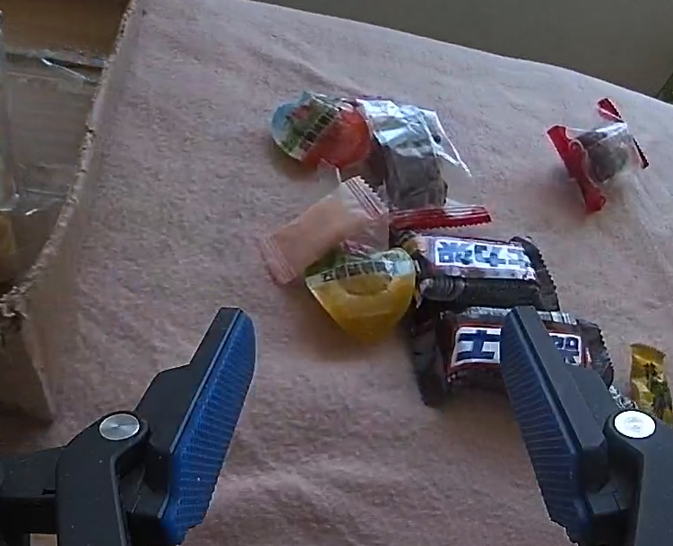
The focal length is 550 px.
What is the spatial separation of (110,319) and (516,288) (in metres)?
0.15

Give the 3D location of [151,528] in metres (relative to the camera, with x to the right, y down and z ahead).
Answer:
(-0.027, 0.038, 0.071)

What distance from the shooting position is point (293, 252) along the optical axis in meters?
0.21

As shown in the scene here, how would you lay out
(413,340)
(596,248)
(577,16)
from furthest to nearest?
(577,16)
(596,248)
(413,340)

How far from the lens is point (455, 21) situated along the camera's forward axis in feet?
2.54

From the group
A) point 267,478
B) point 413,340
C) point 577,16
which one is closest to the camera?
point 267,478

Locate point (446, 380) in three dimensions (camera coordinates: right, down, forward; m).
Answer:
(0.038, 0.039, 0.190)

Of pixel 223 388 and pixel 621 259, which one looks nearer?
pixel 223 388

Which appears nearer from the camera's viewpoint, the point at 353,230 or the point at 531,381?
the point at 531,381

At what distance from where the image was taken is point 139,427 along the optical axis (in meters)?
0.08

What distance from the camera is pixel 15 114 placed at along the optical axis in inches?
7.97

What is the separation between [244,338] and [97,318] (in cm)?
8.1

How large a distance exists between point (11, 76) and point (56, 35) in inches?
1.61

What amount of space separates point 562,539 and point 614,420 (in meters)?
0.12

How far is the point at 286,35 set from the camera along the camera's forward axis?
302 millimetres

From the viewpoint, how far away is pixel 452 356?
0.622ft

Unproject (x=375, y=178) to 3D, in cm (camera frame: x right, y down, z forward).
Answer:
(1.8, -4.4, 25.3)

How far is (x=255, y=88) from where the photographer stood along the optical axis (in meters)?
0.27

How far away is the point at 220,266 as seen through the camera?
0.20 meters

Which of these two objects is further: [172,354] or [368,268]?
[368,268]

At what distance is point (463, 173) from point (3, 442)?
24.1cm

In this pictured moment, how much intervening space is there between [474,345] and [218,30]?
0.715 ft

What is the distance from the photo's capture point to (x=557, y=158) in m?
0.32
